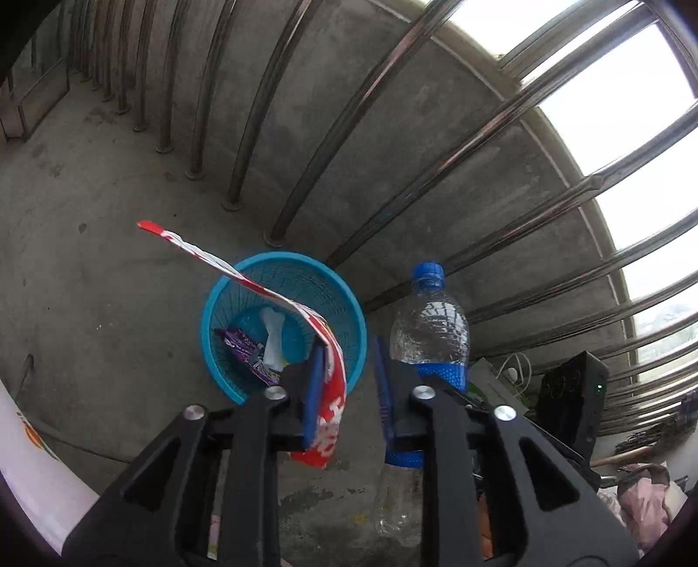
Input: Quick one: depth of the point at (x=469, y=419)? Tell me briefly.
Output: It's 6.8 cm away.
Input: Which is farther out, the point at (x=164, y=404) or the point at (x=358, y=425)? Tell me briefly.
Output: The point at (x=358, y=425) lies farther out.
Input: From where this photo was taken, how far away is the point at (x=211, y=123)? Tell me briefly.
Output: It's roughly 58.6 cm from the lens.
